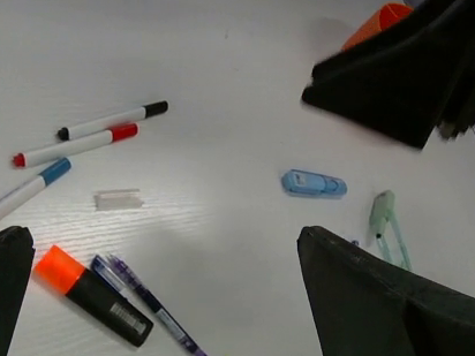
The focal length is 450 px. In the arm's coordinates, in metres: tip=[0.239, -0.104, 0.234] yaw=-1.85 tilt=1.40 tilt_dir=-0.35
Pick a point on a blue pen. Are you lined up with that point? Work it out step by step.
Blue pen: at (54, 172)
Where the gripper would land if it went straight down: (47, 341)
Error right in the picture ≈ -0.014 m
Error up in the picture ≈ 0.136 m
Picture right, in the arm's axes = (cos(yaw), sin(yaw)) = (cos(-1.85), sin(-1.85)) = (-0.276, -0.961)
Picture up, in the arm's axes = (-sin(yaw), cos(yaw)) = (0.961, -0.276)
Move = error right × picture right + error up × picture up = -0.014 × (-0.276, -0.961) + 0.136 × (0.961, -0.276) = (0.135, -0.024) m
New position = tip + move = (0.239, -0.104) + (0.135, -0.024) = (0.374, -0.128) m
Length of the move = √(0.135² + (-0.024)²) = 0.137 m
Lined up (within 0.02 m)? 0.137 ≥ 0.02, so no
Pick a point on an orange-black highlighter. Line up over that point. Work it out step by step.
Orange-black highlighter: at (65, 273)
Where the gripper would land if it went straight down: (47, 341)
Error right in the picture ≈ 0.005 m
Error up in the picture ≈ 0.049 m
Picture right, in the arm's axes = (cos(yaw), sin(yaw)) = (cos(-1.85), sin(-1.85)) = (-0.276, -0.961)
Picture up, in the arm's axes = (-sin(yaw), cos(yaw)) = (0.961, -0.276)
Move = error right × picture right + error up × picture up = 0.005 × (-0.276, -0.961) + 0.049 × (0.961, -0.276) = (0.046, -0.018) m
New position = tip + move = (0.239, -0.104) + (0.046, -0.018) = (0.285, -0.122) m
Length of the move = √(0.046² + (-0.018)²) = 0.049 m
Lined up already (within 0.02 m)? 0.049 ≥ 0.02, so no
